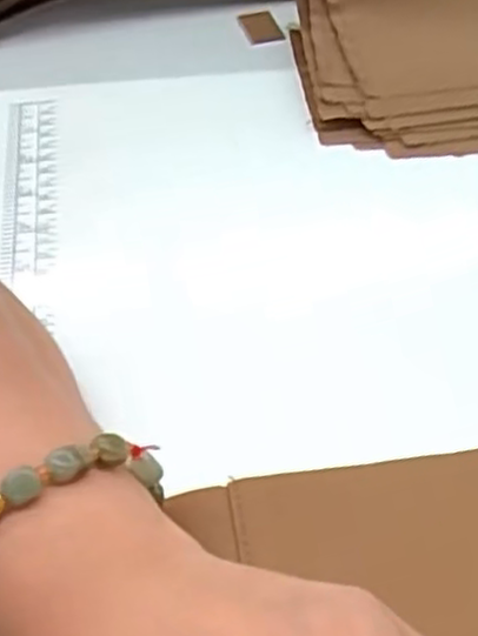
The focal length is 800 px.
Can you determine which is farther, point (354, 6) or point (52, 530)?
point (354, 6)

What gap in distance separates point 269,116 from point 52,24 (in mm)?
145

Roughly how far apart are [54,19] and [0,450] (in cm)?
32.4

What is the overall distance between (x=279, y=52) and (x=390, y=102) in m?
0.086

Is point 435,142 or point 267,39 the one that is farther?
point 267,39

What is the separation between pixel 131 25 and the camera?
0.489m

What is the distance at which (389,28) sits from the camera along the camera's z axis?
1.470ft

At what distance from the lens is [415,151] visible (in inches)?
16.17

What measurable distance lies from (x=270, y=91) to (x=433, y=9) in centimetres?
10.4

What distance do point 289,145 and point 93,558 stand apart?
271 millimetres

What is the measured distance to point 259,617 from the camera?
0.199m

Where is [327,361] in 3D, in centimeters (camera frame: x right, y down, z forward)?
(5.6, 2.7, 49.8)

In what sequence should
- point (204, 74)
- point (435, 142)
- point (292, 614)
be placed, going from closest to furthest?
1. point (292, 614)
2. point (435, 142)
3. point (204, 74)

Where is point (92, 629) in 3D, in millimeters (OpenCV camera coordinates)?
(-36, 78, 200)

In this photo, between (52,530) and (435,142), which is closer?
(52,530)

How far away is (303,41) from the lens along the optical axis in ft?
1.502

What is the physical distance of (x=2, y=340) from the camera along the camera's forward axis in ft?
0.875

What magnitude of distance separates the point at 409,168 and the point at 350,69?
0.062 metres

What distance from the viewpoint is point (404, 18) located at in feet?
1.476

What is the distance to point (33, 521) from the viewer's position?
0.719 ft

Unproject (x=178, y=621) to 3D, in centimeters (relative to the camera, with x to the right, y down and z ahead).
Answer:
(-1.5, 7.6, 19.9)

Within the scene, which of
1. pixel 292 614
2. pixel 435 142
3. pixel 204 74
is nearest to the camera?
pixel 292 614

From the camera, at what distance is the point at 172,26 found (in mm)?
491
